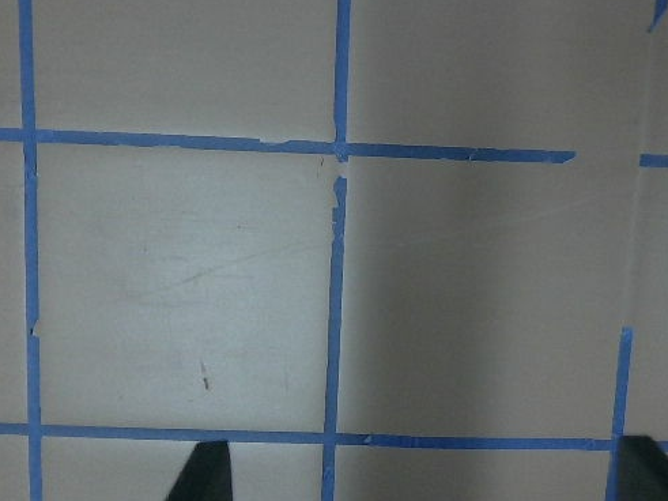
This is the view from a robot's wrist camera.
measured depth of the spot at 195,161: 494mm
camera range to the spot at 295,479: 538mm
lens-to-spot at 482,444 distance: 527mm
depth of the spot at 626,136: 479mm
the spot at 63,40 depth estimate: 482mm
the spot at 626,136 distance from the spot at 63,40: 439mm
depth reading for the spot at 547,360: 513mm
